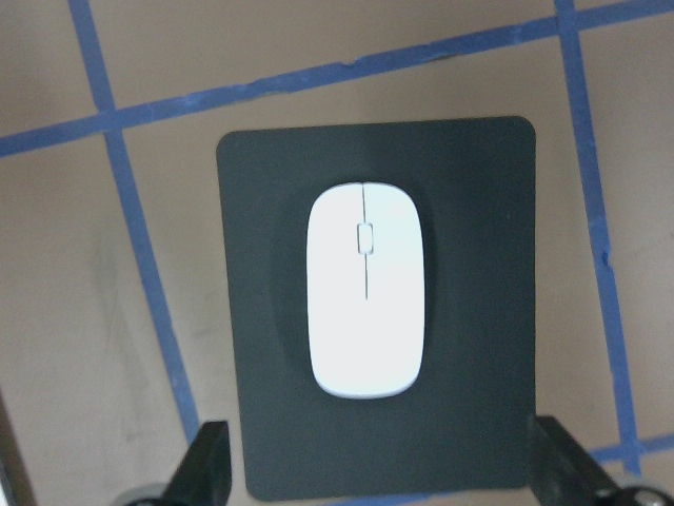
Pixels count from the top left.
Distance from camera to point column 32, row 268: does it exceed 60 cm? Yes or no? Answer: no
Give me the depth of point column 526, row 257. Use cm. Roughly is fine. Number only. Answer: 26
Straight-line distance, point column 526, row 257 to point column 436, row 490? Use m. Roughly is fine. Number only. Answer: 0.14
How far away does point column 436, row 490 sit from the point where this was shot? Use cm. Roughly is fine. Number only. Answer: 28
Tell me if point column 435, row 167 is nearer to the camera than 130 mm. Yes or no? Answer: no
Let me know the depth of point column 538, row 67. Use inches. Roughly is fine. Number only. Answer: 10
